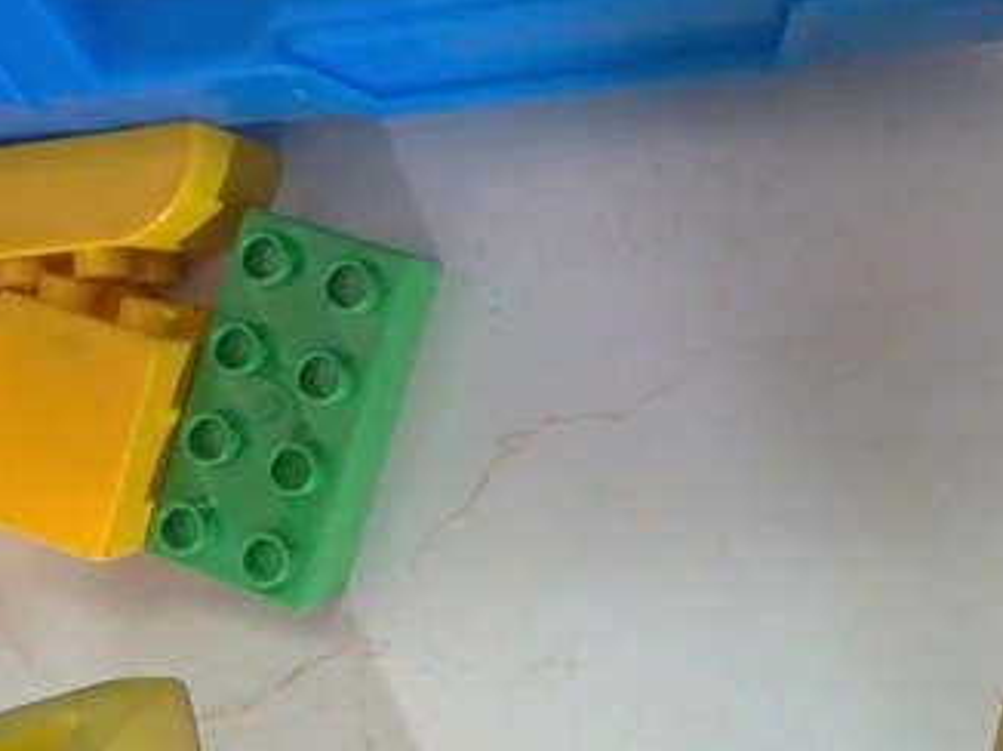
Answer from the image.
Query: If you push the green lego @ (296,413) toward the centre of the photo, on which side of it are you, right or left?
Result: left
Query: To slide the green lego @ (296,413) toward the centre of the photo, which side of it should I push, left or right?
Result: left
